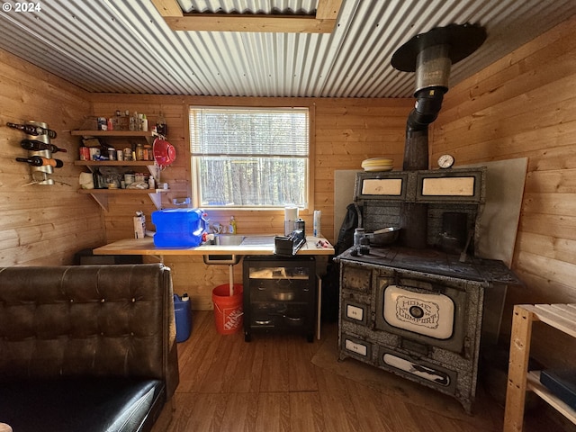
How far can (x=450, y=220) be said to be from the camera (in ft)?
5.93

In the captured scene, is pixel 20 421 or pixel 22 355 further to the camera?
pixel 22 355

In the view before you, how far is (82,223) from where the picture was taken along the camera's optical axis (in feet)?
7.35

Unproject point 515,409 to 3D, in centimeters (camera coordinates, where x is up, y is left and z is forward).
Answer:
(-102, -120, 119)

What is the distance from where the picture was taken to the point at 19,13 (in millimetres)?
1292

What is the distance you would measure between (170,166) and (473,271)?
112 inches

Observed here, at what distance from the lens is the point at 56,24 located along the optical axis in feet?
4.52

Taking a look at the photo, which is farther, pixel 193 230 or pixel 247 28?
pixel 193 230

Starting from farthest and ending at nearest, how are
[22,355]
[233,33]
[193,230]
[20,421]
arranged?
1. [193,230]
2. [233,33]
3. [22,355]
4. [20,421]

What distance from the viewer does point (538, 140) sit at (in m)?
1.49

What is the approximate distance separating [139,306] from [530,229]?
2486mm

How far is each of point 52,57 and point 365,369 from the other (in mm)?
3391

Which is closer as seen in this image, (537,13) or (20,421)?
(20,421)

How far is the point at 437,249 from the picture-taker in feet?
6.16

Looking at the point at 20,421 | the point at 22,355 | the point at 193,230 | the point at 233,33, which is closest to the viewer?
the point at 20,421

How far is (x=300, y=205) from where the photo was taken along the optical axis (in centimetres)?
262

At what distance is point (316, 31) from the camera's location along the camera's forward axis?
138cm

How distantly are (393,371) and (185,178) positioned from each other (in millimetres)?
2579

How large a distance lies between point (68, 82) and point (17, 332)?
219 cm

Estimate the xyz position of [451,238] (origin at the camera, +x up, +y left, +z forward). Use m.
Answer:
(-0.18, -1.28, 1.77)

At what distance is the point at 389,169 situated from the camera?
2078mm

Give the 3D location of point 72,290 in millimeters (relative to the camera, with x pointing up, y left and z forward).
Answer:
(-375, 1090, 1142)

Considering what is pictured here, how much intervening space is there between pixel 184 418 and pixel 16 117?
2.43 metres
